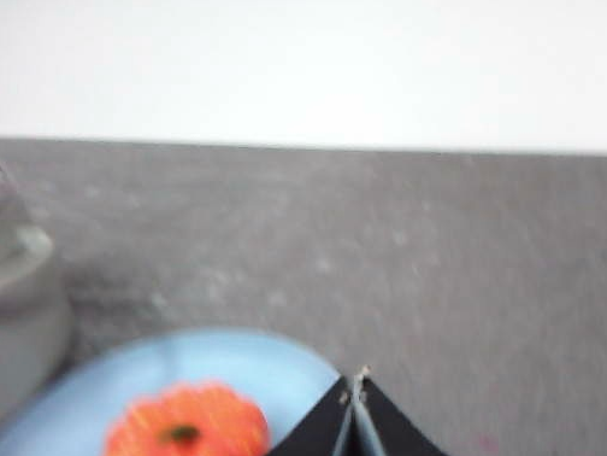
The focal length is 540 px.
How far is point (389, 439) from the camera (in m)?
0.10
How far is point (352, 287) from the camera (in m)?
0.46
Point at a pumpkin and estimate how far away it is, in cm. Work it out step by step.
Position in the image: (190, 438)
Edge pixels: (106, 441), (267, 434)
Size in the image = √((267 − 106)² + (441 − 434)²) = 161 px
Actual size ≈ 7.5 cm
Distance from the camera = focal length × actual size ÷ size in the image = 540 × 7.5 ÷ 161 = 25.2 cm
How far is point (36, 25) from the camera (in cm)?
79.8
